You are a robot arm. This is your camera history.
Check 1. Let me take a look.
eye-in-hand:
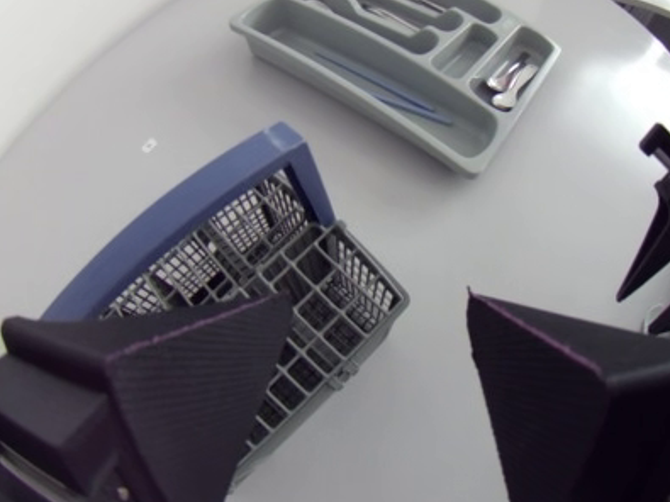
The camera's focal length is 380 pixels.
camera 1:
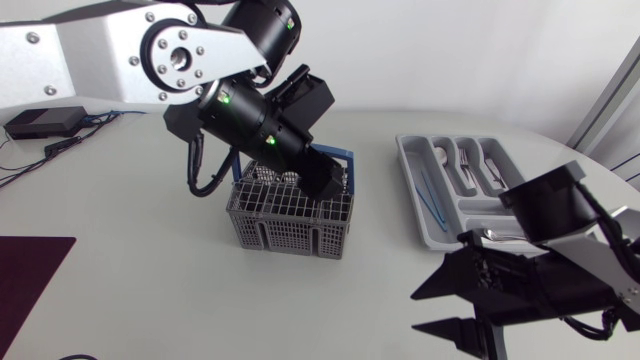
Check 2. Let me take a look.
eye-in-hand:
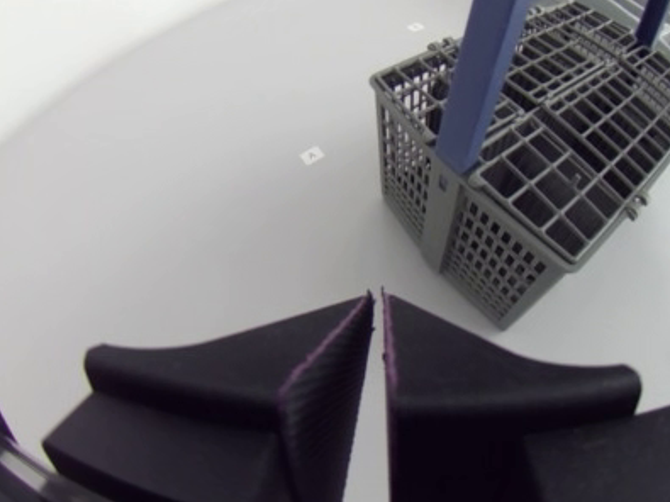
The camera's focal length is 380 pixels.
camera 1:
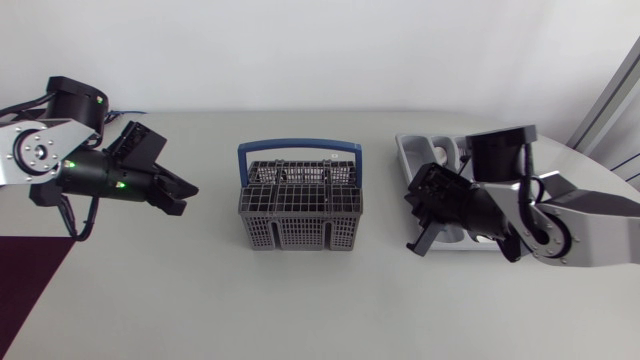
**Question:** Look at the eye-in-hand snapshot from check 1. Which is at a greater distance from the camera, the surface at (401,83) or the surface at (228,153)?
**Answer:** the surface at (401,83)

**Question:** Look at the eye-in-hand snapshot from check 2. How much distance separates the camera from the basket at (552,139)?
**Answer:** 16.1 cm

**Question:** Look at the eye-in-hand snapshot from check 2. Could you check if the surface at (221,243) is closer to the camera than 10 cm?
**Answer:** no

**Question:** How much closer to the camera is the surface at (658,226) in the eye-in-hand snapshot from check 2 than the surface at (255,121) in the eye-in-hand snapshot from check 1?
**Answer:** 16.4 cm

